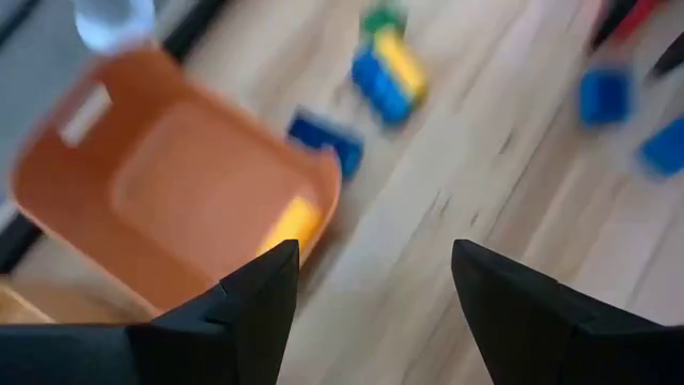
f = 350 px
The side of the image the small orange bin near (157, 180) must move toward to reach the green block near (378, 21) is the right.
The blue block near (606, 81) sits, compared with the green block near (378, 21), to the right in the photo.
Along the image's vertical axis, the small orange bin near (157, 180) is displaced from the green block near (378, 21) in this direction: down.
